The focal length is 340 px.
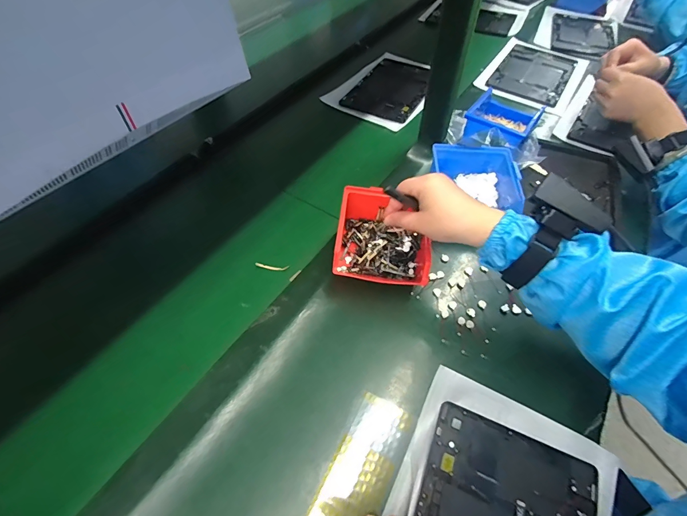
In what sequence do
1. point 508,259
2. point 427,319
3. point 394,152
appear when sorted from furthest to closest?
1. point 394,152
2. point 427,319
3. point 508,259

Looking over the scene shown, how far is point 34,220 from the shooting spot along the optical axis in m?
0.744

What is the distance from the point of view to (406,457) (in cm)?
35.2

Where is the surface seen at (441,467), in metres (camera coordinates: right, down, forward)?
(0.092, 0.198, 0.325)

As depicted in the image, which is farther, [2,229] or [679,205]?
[2,229]

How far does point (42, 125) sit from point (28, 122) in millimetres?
13

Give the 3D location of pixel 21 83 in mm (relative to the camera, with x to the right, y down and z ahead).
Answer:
(-357, -193, 378)

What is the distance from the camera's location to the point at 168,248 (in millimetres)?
900

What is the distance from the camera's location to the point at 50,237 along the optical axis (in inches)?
30.49

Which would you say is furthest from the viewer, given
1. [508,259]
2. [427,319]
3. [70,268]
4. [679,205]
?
[70,268]

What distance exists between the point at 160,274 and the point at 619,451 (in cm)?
98.2

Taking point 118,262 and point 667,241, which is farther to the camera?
point 118,262

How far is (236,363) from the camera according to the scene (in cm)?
40.5

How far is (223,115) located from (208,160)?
0.802ft

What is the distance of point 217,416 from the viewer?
0.370 m

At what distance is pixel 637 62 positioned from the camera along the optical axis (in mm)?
594

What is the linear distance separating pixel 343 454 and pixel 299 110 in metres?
0.819

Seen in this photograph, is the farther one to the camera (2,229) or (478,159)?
(2,229)

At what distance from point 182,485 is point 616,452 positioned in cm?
57.4

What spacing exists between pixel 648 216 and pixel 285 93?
0.804 meters

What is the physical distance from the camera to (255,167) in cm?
96.5

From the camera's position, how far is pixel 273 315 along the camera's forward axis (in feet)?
1.430

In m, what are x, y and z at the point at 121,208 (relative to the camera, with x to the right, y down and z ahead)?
(-0.550, -0.122, 0.845)
